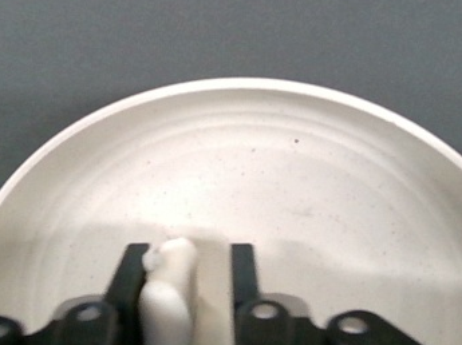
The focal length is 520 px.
### how do i move the hand so it points straight at the plate at (354, 175), left/right and up/down
right 2.1 inches and up 1.4 inches

### Work out how far the plate at (354, 175) is from the camera's viewpoint.
about 6.9 inches

### How far from the tips of my gripper is the small white bun at (170, 309)?
about 1.3 inches

